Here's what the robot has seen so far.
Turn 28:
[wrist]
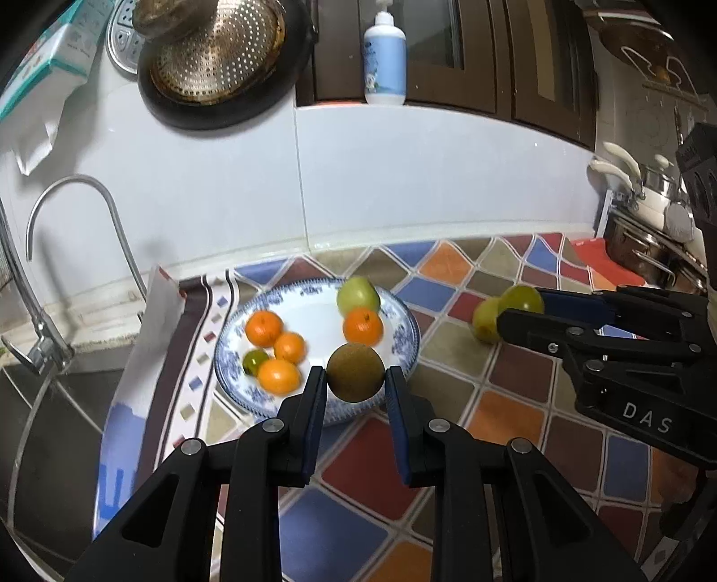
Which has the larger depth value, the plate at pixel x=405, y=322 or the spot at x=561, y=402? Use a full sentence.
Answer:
As for the plate at pixel x=405, y=322 and the spot at x=561, y=402, the farther away is the plate at pixel x=405, y=322.
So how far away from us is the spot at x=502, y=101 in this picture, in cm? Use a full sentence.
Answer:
The range from the camera to the spot at x=502, y=101 is 36.7 cm.
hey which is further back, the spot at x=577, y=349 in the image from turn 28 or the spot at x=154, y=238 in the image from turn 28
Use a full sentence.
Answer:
When the spot at x=577, y=349 in the image from turn 28 and the spot at x=154, y=238 in the image from turn 28 are compared by camera distance, the farther is the spot at x=154, y=238 in the image from turn 28.
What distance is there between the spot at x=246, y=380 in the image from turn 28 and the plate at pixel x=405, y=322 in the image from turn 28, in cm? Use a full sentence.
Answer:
The real-world distance between the spot at x=246, y=380 in the image from turn 28 and the plate at pixel x=405, y=322 in the image from turn 28 is approximately 17.6 cm.
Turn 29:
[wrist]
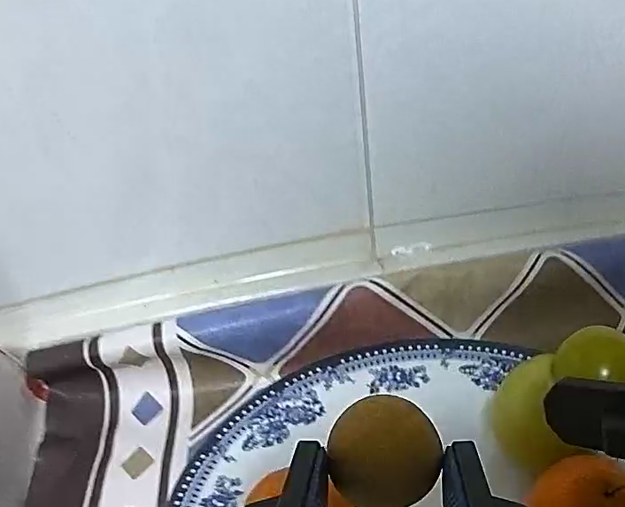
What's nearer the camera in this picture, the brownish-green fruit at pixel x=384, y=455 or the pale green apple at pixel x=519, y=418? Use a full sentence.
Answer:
In the depth comparison of the brownish-green fruit at pixel x=384, y=455 and the pale green apple at pixel x=519, y=418, the closer one is the brownish-green fruit.
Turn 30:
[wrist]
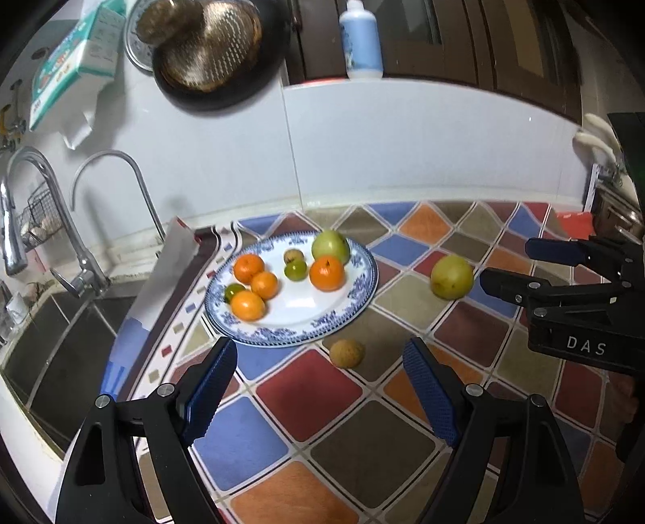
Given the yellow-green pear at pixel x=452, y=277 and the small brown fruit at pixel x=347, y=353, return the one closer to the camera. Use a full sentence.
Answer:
Comparing the yellow-green pear at pixel x=452, y=277 with the small brown fruit at pixel x=347, y=353, the nearer to the camera is the small brown fruit.
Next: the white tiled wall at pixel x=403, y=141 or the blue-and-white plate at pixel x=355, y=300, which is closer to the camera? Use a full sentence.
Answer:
In the comparison between the white tiled wall at pixel x=403, y=141 and the blue-and-white plate at pixel x=355, y=300, the closer to the camera is the blue-and-white plate.
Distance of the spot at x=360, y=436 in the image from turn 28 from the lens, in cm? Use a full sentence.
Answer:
Looking through the camera, the spot at x=360, y=436 in the image from turn 28 is about 20.3 cm away.
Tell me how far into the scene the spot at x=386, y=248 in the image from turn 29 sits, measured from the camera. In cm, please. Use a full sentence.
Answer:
The depth of the spot at x=386, y=248 in the image from turn 29 is 29.6 cm.
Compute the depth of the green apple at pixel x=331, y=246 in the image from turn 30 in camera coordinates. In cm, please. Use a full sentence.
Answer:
The camera depth at the green apple at pixel x=331, y=246 in the image from turn 30 is 30.0 cm.
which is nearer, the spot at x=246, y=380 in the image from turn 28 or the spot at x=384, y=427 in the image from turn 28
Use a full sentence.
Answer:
Looking at the spot at x=246, y=380 in the image from turn 28 and the spot at x=384, y=427 in the image from turn 28, what sits nearer the lens is the spot at x=384, y=427 in the image from turn 28.
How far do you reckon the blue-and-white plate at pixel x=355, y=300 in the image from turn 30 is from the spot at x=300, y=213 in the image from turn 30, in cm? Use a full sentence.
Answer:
As the crow flies, the blue-and-white plate at pixel x=355, y=300 in the image from turn 30 to the spot at x=300, y=213 in the image from turn 30 is 19.4 cm.
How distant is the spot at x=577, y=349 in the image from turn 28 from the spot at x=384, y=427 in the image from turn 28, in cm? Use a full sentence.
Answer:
As the crow flies, the spot at x=384, y=427 in the image from turn 28 to the spot at x=577, y=349 in the image from turn 28 is 16.2 cm.
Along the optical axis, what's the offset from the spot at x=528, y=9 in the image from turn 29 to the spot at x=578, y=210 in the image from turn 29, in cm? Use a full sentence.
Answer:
Along the viewing axis, the spot at x=578, y=210 in the image from turn 29 lies beyond the spot at x=528, y=9 in the image from turn 29 by 5.8 cm.
